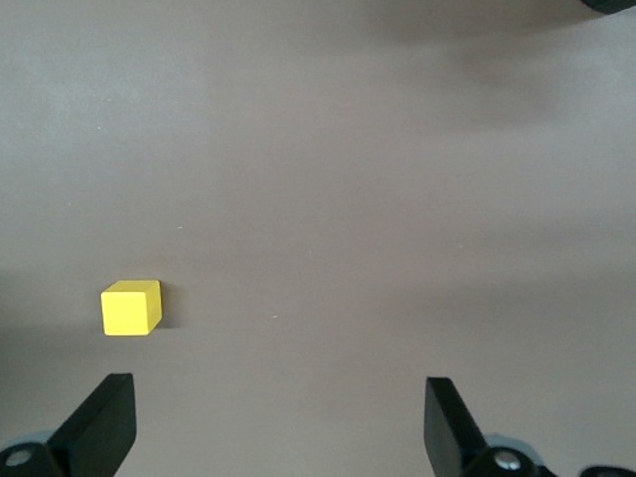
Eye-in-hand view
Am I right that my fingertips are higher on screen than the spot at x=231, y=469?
yes
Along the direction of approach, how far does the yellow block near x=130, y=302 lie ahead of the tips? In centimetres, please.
36.0 cm
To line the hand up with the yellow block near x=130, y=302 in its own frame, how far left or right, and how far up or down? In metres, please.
0.186 m left, 0.082 m down
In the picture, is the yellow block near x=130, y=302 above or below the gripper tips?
above
